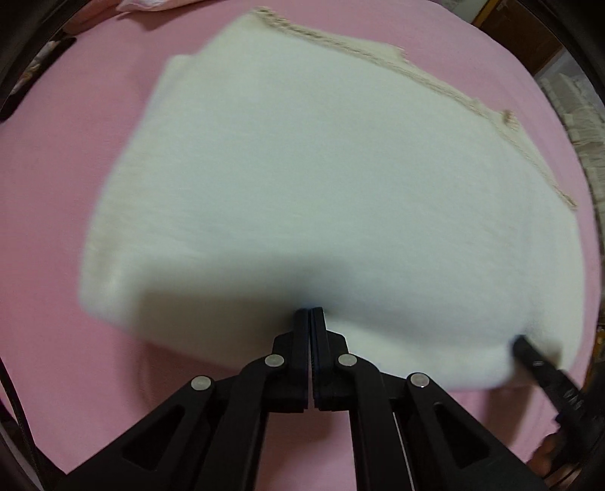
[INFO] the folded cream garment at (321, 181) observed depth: 12.2 cm
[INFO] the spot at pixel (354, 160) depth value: 12.7 cm
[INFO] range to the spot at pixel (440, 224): 12.7 cm
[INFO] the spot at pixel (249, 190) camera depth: 11.7 cm
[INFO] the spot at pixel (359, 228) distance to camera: 12.1 cm
